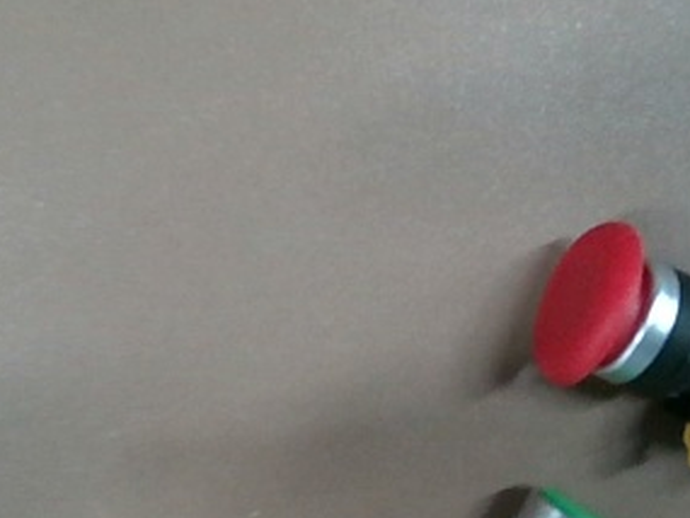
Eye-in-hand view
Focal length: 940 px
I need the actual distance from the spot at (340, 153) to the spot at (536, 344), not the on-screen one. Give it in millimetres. distance from the spot at (340, 153) to the spot at (536, 344) is roughly 64 mm
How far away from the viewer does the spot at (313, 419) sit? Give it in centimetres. The spot at (313, 419) appears at a camera distance of 22.6 cm.
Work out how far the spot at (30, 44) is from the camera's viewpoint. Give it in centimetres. Along the camera's viewing axis, the spot at (30, 44) is 21.7 cm out.
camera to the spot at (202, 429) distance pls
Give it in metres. The camera is separated from the spot at (202, 429) by 0.223 m.
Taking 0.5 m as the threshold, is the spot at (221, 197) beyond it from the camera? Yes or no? no
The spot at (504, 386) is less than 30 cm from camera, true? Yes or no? yes
